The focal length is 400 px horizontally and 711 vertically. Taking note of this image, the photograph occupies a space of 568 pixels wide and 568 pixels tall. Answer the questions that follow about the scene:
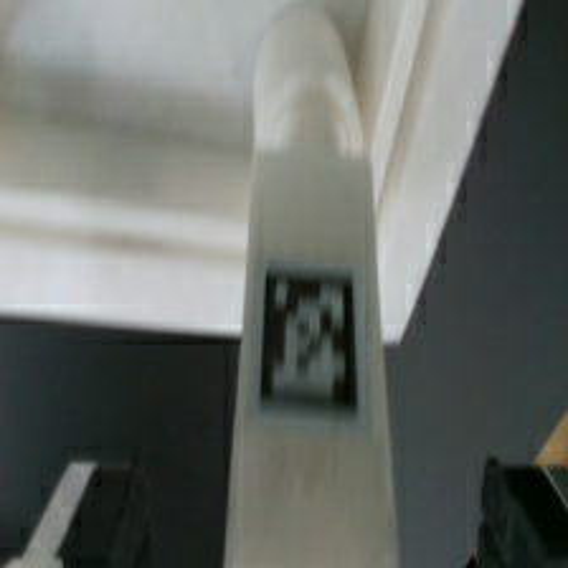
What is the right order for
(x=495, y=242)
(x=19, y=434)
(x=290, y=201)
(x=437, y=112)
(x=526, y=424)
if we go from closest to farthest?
(x=290, y=201), (x=437, y=112), (x=495, y=242), (x=19, y=434), (x=526, y=424)

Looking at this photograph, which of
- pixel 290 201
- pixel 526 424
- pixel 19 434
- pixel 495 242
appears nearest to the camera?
pixel 290 201

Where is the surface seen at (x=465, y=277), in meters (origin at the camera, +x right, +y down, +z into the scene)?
(0.088, -0.001, 0.199)

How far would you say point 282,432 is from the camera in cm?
8.4

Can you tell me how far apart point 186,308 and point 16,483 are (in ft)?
0.519

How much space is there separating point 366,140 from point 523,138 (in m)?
0.080

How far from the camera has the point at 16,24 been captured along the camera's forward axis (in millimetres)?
131

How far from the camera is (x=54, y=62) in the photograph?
5.43 inches

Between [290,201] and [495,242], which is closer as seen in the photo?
[290,201]

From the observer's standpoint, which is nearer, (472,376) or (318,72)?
(318,72)

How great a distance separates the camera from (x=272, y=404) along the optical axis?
3.39 inches

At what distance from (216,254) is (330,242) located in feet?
0.183

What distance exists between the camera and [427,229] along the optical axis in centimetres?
14.6

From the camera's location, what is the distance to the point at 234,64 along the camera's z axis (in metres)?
0.144

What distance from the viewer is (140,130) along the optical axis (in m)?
0.151

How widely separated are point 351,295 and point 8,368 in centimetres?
18.4

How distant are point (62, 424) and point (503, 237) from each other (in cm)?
23.1

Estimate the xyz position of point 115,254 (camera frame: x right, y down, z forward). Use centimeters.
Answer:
(-5.9, -0.5, 13.7)

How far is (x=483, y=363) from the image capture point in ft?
0.747

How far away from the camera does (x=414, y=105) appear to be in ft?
0.414

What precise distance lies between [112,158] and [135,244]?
20 mm

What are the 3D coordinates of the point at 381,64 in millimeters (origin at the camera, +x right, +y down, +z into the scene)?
(30, -39, 130)

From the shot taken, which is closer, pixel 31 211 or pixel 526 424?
pixel 31 211
